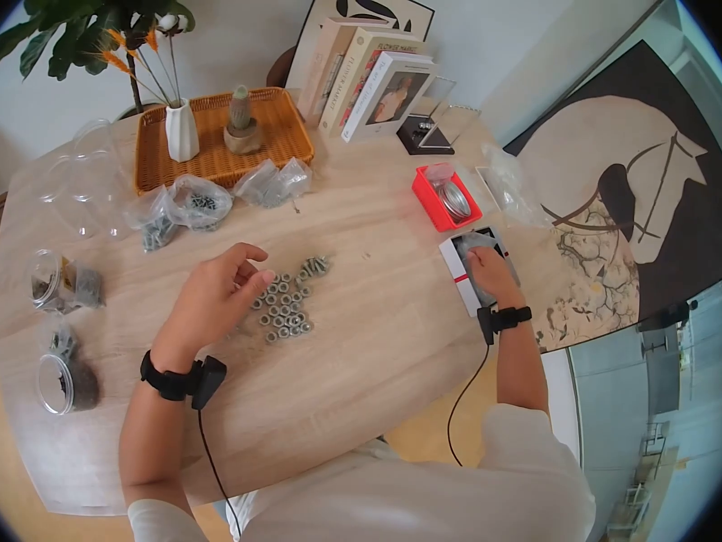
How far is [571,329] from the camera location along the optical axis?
1.19 m

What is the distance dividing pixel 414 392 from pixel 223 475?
1.145 feet

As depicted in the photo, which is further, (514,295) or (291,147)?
(291,147)

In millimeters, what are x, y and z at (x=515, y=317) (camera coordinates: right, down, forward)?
(266, 80, 420)

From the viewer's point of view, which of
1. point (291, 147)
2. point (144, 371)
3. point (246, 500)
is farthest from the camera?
point (291, 147)

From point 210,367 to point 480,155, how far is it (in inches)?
34.21

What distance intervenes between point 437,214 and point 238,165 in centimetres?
41.5

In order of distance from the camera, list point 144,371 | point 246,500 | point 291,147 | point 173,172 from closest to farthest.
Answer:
point 144,371, point 246,500, point 173,172, point 291,147

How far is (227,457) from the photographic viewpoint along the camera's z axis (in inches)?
11.94

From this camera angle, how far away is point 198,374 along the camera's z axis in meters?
0.26

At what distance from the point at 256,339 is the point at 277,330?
3.5cm

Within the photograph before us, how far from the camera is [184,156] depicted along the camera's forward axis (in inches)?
15.84

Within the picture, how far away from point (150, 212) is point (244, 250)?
19.7 cm

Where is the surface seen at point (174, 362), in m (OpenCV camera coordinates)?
(-0.187, 0.093, 0.221)

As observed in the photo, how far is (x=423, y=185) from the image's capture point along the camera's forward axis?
1.847ft

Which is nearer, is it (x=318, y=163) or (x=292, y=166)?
(x=292, y=166)

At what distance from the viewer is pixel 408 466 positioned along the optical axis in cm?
31.1

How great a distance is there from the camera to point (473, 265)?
516 mm

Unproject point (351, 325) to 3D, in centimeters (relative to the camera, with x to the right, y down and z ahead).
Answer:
(-1.5, 8.9, 44.8)

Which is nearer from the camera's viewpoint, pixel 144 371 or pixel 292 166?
pixel 144 371

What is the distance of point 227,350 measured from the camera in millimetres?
355

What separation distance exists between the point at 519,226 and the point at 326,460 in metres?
0.75

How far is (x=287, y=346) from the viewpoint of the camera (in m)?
0.40
